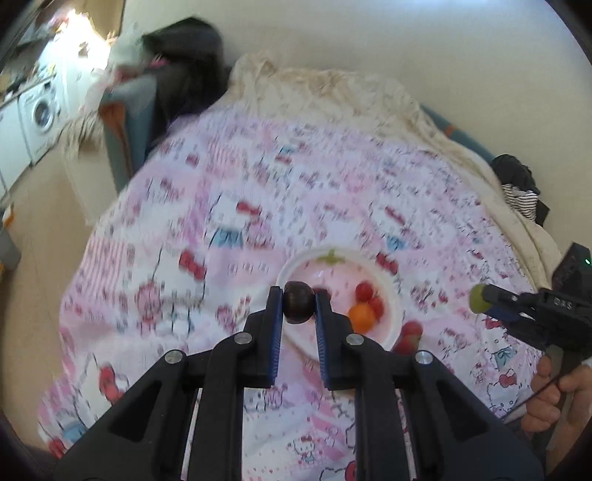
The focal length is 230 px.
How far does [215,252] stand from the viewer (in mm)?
312

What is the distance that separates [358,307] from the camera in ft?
0.990

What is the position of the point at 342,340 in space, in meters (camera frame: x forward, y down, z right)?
(0.079, 0.039, 0.017)

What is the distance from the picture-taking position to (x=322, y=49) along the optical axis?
1.121 metres

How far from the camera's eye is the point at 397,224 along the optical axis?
0.474 meters

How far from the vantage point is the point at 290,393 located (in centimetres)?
22.3

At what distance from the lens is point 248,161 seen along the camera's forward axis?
1.653ft

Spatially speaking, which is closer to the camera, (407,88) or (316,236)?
(316,236)

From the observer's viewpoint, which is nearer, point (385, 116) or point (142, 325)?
point (142, 325)

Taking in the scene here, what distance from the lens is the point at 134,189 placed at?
0.307m

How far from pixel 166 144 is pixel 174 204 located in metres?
0.158

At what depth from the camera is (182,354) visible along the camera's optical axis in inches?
2.56

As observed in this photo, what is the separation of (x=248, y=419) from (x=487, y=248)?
0.715 meters

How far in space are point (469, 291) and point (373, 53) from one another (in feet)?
5.365

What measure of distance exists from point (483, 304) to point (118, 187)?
671 millimetres

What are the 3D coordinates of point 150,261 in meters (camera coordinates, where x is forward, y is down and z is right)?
(0.266, 0.032, -0.202)

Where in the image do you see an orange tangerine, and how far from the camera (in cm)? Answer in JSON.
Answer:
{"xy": [362, 318], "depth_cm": 28.9}

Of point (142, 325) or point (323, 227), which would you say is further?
point (323, 227)

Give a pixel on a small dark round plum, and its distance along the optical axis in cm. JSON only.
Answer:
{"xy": [298, 301], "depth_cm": 11.2}
